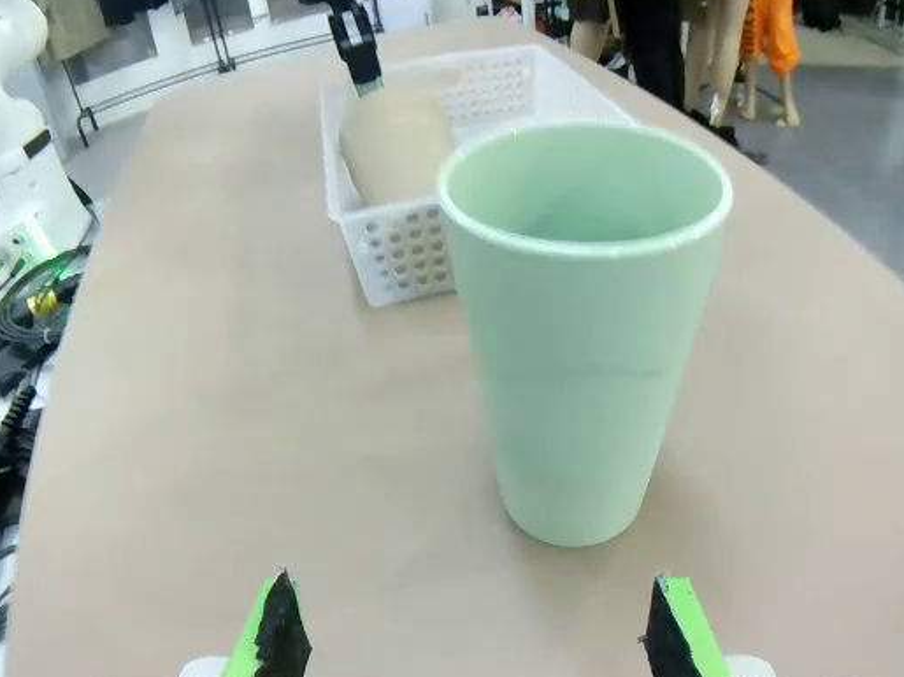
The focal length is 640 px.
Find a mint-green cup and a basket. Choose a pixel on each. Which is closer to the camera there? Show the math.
Mint-green cup: at (587, 223), depth ~ 22.7 cm
Basket: at (494, 90), depth ~ 56.4 cm
Compare the depths: 22.7 < 56.4
Closer: mint-green cup
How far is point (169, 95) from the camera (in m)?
0.840
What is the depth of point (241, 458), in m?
0.323
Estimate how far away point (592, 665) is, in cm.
23.4
